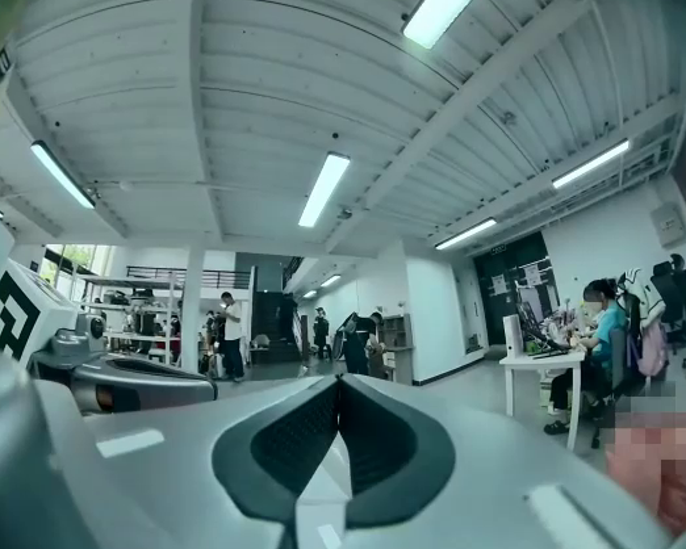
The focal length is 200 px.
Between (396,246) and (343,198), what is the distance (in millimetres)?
1675

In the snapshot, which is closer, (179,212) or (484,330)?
(179,212)

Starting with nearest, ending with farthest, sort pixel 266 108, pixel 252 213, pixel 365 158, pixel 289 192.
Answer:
pixel 266 108 < pixel 365 158 < pixel 289 192 < pixel 252 213

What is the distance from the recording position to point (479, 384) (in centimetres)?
254.3

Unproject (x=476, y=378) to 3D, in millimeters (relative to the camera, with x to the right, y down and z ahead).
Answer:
(2293, 1782, 2815)

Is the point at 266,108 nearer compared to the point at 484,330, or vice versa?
the point at 266,108

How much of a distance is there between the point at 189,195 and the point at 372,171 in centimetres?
240.7

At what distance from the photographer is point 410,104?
1410 mm

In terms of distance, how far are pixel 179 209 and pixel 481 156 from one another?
13.673 feet

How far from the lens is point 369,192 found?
2.54 meters

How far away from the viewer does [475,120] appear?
4.887 feet

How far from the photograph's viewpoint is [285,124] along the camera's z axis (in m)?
1.55

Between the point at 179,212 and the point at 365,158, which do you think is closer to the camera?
the point at 365,158

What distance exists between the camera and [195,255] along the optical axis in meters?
3.05

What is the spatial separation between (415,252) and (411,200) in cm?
131.8

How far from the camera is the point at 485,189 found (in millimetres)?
2559

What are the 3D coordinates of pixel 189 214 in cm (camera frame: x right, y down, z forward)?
(-237.0, -93.9, 258.4)

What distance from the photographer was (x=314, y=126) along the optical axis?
63.42 inches

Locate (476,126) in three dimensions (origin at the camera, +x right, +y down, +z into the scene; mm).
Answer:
(1376, -1532, 1564)

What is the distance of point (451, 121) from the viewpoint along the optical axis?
4.529ft

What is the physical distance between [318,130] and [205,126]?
1.07 m

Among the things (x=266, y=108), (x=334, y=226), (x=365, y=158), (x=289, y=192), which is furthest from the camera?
(x=334, y=226)

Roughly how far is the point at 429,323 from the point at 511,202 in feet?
8.25
